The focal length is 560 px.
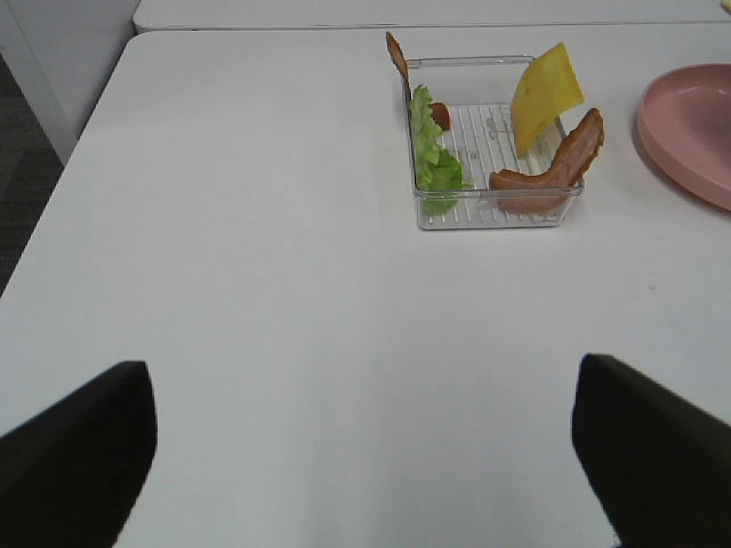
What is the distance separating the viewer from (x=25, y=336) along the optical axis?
0.411 metres

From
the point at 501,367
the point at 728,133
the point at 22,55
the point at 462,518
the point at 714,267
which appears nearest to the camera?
the point at 462,518

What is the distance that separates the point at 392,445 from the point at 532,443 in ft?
0.290

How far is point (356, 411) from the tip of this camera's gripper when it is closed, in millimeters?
261

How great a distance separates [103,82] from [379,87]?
1.013ft

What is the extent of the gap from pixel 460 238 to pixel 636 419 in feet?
1.234

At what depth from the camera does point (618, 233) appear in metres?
0.472

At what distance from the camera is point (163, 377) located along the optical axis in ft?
1.273

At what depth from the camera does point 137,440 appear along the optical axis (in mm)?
111

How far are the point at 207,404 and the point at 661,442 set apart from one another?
1.081 feet

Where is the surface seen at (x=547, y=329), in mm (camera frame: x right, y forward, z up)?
(134, 412, -59)

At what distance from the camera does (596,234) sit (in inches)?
18.60

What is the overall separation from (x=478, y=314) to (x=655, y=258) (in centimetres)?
15.7

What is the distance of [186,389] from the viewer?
0.382m

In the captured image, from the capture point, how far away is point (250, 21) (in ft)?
2.291

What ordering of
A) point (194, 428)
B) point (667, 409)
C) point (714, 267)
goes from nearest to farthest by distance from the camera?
point (667, 409)
point (194, 428)
point (714, 267)

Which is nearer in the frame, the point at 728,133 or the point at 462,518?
the point at 462,518

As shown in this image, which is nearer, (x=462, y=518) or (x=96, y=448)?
(x=96, y=448)

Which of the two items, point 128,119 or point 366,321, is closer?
point 366,321

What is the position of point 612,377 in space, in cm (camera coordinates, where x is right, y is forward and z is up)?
(4.6, 10.6, -2.4)

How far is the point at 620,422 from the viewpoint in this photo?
103mm

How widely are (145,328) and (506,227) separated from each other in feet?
0.973

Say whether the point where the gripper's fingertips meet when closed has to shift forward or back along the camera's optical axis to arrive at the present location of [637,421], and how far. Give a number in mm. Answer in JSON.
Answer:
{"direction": "back", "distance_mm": 23}

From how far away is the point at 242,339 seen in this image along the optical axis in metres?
0.407

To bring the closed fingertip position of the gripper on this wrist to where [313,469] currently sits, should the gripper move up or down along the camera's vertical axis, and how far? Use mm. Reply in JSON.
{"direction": "down", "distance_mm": 103}

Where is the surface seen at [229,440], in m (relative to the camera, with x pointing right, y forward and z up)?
(-0.085, 0.359, -0.121)

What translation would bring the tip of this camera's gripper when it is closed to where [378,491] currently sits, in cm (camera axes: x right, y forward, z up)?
(0.9, 21.7, -11.3)
